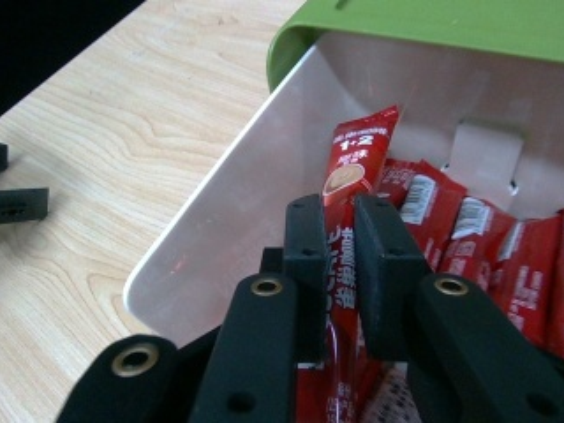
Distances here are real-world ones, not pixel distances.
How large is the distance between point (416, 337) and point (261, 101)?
27.2cm

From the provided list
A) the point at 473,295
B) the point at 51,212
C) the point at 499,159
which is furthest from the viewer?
the point at 51,212

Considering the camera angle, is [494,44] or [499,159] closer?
[494,44]

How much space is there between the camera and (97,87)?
1.287 feet

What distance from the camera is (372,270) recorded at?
0.267ft

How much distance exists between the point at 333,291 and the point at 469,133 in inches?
4.09

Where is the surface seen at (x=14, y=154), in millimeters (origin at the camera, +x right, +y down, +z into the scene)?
(-246, -53, 363)

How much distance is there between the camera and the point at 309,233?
0.09m

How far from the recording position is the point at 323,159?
17.6 cm

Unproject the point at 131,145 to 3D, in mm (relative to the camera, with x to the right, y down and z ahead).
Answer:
(-126, -56, 327)

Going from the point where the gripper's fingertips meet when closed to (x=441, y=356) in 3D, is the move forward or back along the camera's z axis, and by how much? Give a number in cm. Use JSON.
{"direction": "back", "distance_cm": 5.1}

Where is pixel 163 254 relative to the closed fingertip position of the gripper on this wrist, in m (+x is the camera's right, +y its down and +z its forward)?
(-0.049, 0.006, 0.003)

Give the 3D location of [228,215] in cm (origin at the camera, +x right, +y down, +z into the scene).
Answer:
(-1.8, 0.2, 13.4)

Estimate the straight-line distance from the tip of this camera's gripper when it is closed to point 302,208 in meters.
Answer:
0.02

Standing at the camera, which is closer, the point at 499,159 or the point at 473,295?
the point at 473,295

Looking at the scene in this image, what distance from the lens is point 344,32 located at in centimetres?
13.7

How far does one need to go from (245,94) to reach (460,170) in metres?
0.21

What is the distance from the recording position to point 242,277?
0.489 feet

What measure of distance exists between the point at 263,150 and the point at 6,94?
0.91 m

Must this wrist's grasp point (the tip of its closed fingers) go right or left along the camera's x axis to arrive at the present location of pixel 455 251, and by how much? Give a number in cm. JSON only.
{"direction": "right", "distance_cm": 5.6}

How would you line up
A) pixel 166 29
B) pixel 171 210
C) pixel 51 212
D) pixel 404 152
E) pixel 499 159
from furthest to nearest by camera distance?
pixel 166 29 > pixel 51 212 > pixel 171 210 > pixel 404 152 > pixel 499 159

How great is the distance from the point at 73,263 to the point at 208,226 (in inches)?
7.42

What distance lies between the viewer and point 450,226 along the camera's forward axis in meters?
0.16

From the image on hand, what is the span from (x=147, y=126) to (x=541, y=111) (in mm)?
295

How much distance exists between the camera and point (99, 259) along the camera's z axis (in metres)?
0.27

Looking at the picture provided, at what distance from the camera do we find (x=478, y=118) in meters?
0.15

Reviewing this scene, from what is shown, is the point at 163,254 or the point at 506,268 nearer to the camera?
the point at 163,254
